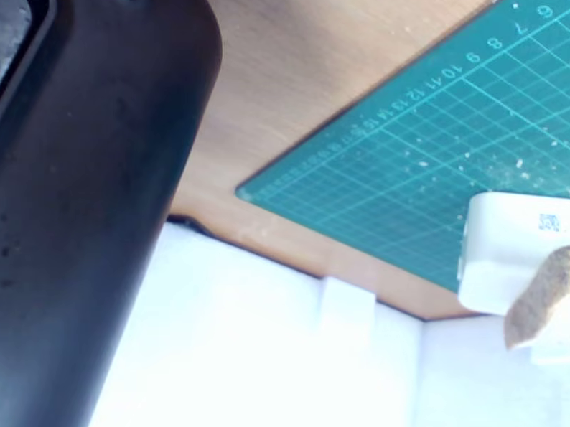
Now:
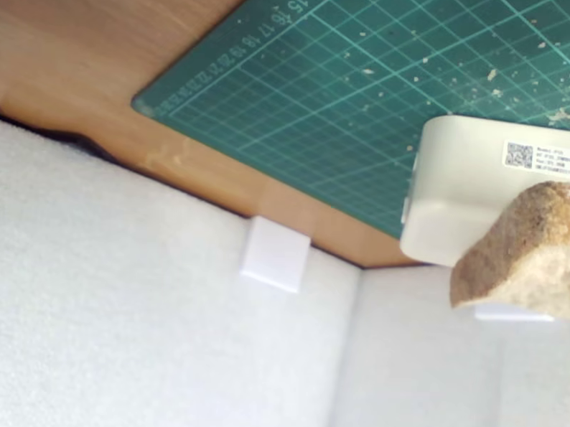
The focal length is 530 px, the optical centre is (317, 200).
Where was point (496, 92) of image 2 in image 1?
[524, 174]
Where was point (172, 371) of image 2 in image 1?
[264, 415]
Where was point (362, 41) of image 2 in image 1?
[418, 144]
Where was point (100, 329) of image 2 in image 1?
[205, 377]
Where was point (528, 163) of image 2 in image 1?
[556, 228]
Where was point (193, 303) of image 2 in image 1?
[278, 355]
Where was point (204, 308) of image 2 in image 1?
[287, 359]
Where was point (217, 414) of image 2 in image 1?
out of view
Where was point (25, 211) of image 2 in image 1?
[146, 280]
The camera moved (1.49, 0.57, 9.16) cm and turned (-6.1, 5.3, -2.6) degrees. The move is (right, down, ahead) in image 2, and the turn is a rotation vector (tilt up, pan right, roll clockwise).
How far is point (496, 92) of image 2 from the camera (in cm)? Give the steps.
In image 1: (524, 174)
Lens distortion: small
Without the rotation = (524, 174) rotated by (6.1, -5.3, 2.6) degrees = (473, 127)
Parallax in y = 127 - 92 = 35 px
Pixels from centre = 127 - 200 = -73 px
Depth = (focal length * move down - pixels from centre * move ahead) / parallax = (530 * 0.57 - (-73) * 9.16) / 35 = (302.1 - (-668.68)) / 35 = 970.78 / 35 = 27.7 cm
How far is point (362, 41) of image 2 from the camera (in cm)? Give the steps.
In image 1: (418, 144)
Lens distortion: small
Without the rotation = (418, 144) rotated by (6.1, -5.3, 2.6) degrees = (373, 91)
Parallax in y = 91 - 41 = 50 px
Pixels from centre = 91 - 200 = -109 px
Depth = (focal length * move down - pixels from centre * move ahead) / parallax = (530 * 0.57 - (-109) * 9.16) / 50 = (302.1 - (-998.44)) / 50 = 1300.54 / 50 = 26.0 cm
